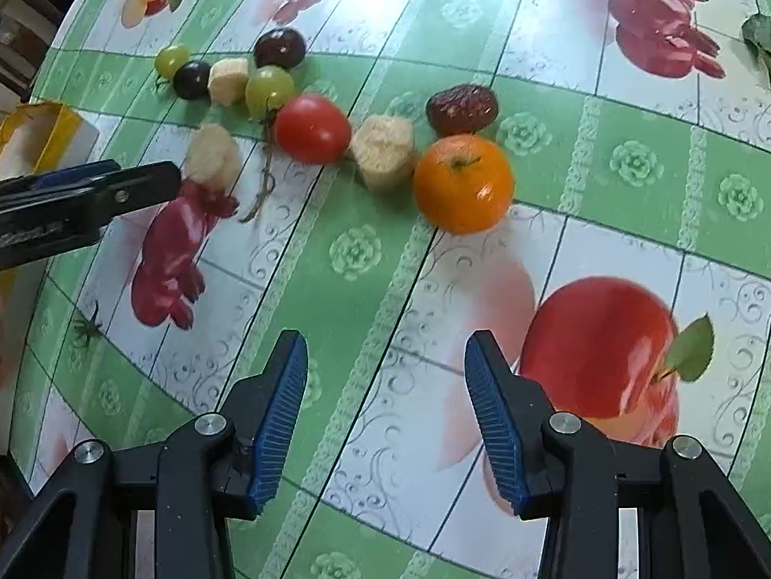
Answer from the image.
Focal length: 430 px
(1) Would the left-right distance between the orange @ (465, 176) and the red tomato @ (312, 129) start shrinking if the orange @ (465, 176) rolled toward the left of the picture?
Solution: yes
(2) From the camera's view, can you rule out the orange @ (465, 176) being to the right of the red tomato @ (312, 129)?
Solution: no
